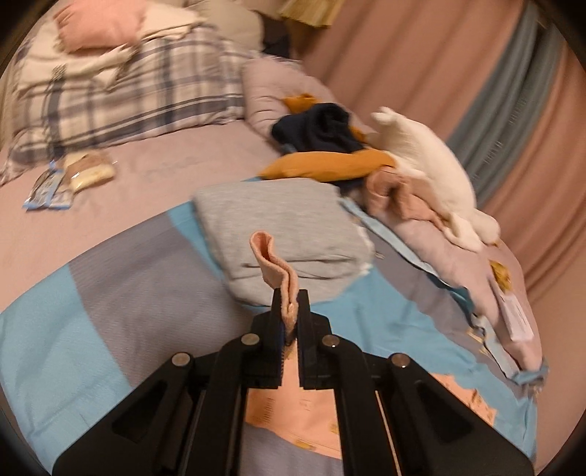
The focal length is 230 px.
I'd like the distance from the camera to pixel (143, 335). (in mm) A rough figure will do.
179mm
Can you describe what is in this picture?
A black gripper reaches over a bed or similar soft surface, with a tan piece of fabric near its tips. A folded grey cloth lies just ahead, and further back there is a pile of clothes or fabric in dark, orange, white and pinkish colours. A plaid cloth and a few small items are at the upper left.
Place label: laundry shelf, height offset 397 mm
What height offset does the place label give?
397 mm
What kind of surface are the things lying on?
They are lying on a soft, fabric-covered surface that looks like a bed, with blue, grey and pinkish areas.
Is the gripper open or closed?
The gripper looks nearly closed, with its fingertips close together around a piece of tan fabric.
